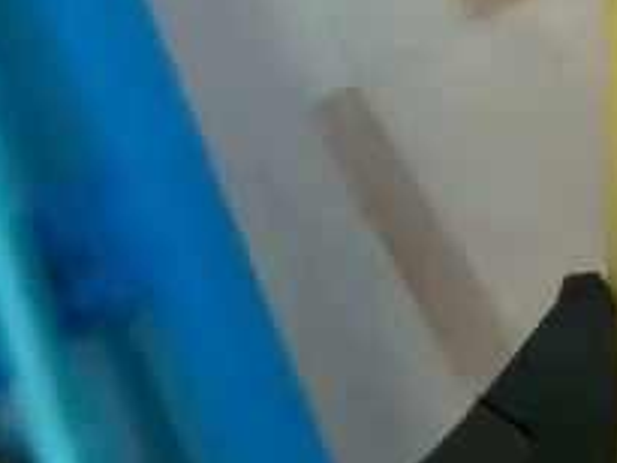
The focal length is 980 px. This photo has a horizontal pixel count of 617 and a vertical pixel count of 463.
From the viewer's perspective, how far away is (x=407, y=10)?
0.144 meters

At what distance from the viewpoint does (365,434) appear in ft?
0.502

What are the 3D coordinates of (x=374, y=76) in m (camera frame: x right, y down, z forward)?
(0.010, -0.023, 0.146)

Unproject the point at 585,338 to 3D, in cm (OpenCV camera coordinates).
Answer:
(2.4, 0.9, 8.3)

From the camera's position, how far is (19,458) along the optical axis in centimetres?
16.4

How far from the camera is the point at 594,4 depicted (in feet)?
0.441

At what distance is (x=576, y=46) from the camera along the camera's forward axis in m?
0.137

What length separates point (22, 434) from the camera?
16.3 cm

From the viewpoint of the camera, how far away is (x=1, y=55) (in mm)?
157

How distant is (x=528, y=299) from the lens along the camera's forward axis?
0.144 m

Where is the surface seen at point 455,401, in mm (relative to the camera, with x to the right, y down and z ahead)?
(23, 26, 149)

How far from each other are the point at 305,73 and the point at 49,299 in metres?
0.049

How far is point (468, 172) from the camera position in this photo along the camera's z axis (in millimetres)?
144
